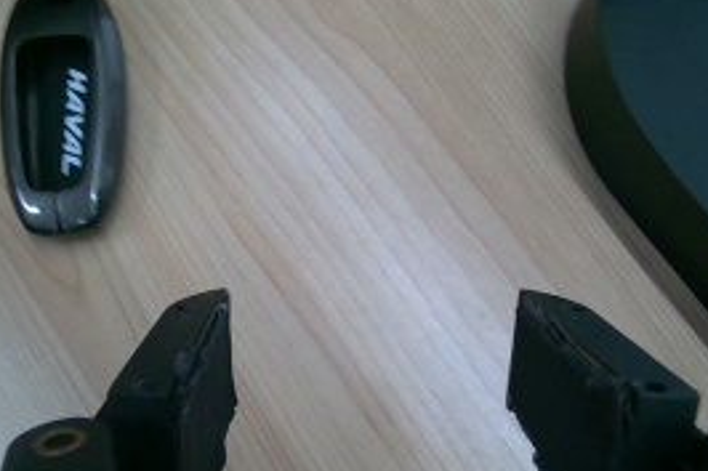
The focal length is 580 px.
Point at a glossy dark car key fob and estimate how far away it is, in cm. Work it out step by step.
Position in the image: (65, 67)
Opposite edges: (1, 107), (123, 107)
Apparent size = 123 - 1 = 122 px
Physical size ≈ 4.0 cm
Distance = focal length · physical size / apparent size = 580 · 4.0 / 122 = 19.0 cm
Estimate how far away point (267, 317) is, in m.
0.188
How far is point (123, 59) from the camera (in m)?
0.196
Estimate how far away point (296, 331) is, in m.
0.187
